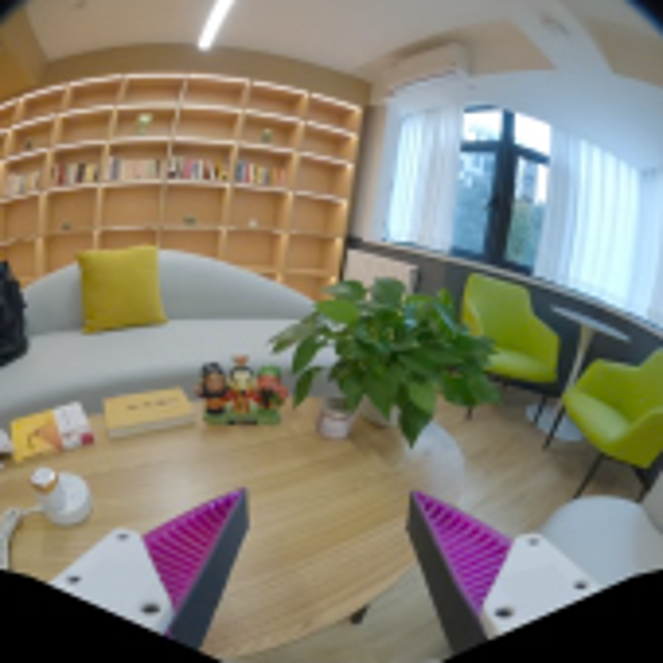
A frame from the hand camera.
### What's the range from the camera to the tall wooden bookshelf at x=169, y=165? Tell me briefly.
Roughly 2.379 m from the viewpoint.

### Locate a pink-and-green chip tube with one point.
I don't see the pink-and-green chip tube anywhere in the frame.

### Point to a yellow cushion, then give the depth in m.
x=122, y=290, 1.265 m

### Point to a leafy green plant.
x=380, y=345

### Where in the image do you see the long grey sofa, and how far from the camera (in m)?
x=91, y=352, 1.011 m

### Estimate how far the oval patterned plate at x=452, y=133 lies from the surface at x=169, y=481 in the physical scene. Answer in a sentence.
I can't tell, because I don't see any oval patterned plate.

